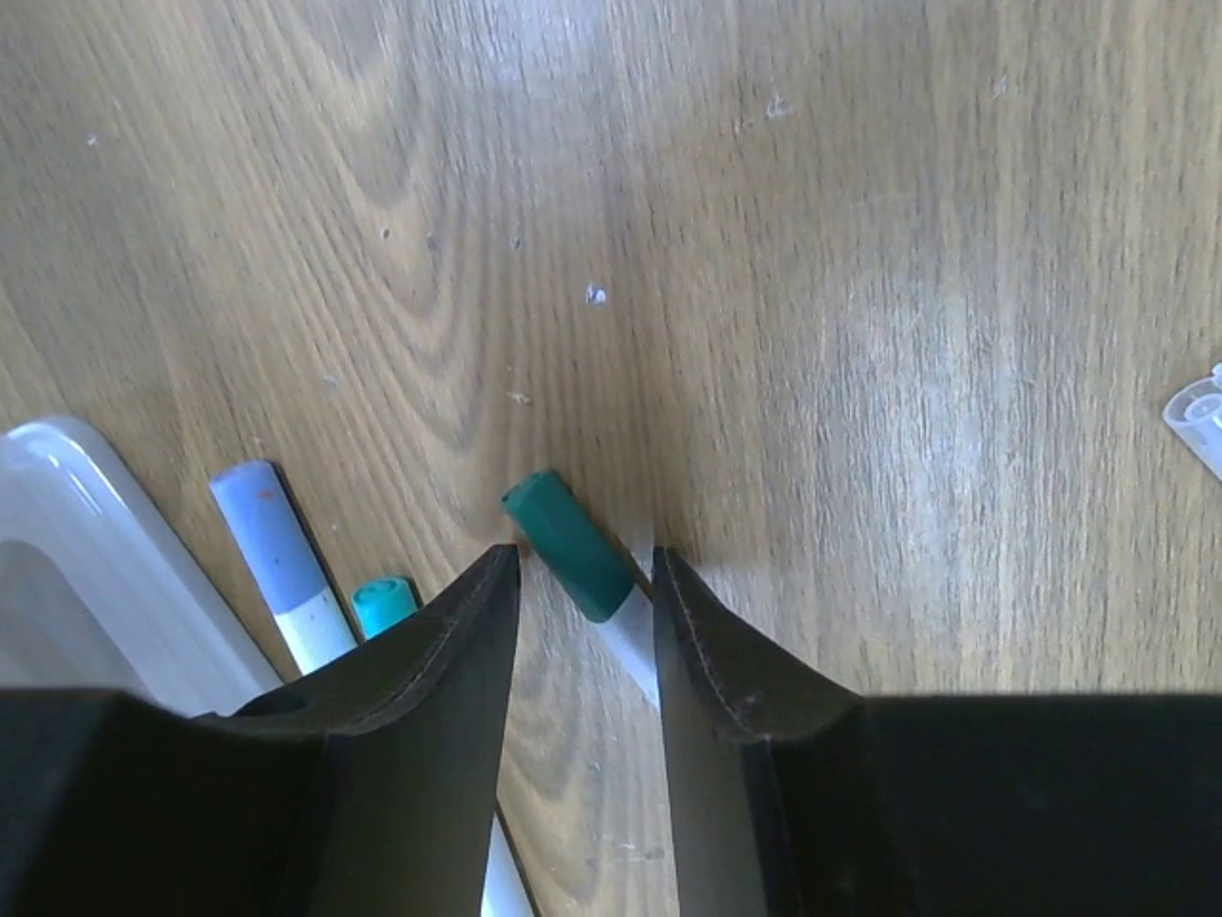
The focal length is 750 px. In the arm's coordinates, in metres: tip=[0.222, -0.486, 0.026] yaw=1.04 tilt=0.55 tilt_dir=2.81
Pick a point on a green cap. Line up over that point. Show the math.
Green cap: pixel (596, 577)
Spot straight below the gripper: (584, 561)
Error right in the picture ~ 0.002 m
Error up in the picture ~ -0.003 m
Picture right, in the arm's axes = (cos(yaw), sin(yaw)) = (cos(1.04), sin(1.04)) = (0.506, 0.862)
Picture up, in the arm's axes = (-sin(yaw), cos(yaw)) = (-0.862, 0.506)
Move = error right * picture right + error up * picture up = 0.002 * (0.506, 0.862) + (-0.003) * (-0.862, 0.506) = (0.004, 0.000) m
New position = tip + move = (0.222, -0.486) + (0.004, 0.000) = (0.226, -0.486) m
Distance to move = sqrt(0.004**2 + 0.000**2) = 0.004 m
Lined up before moving (within 0.02 m)? 0.004 < 0.02, so yes
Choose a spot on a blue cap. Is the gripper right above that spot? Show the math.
Blue cap: pixel (249, 491)
Spot straight below the gripper: (584, 561)
Error right in the picture ~ -0.068 m
Error up in the picture ~ 0.013 m
Picture right, in the arm's axes = (cos(yaw), sin(yaw)) = (cos(1.04), sin(1.04)) = (0.506, 0.862)
Picture up, in the arm's axes = (-sin(yaw), cos(yaw)) = (-0.862, 0.506)
Move = error right * picture right + error up * picture up = -0.068 * (0.506, 0.862) + 0.013 * (-0.862, 0.506) = (-0.046, -0.052) m
New position = tip + move = (0.222, -0.486) + (-0.046, -0.052) = (0.176, -0.538) m
Distance to move = sqrt((-0.046)**2 + (-0.052)**2) = 0.069 m
Lined up (within 0.02 m)? 0.069 >= 0.02, so no
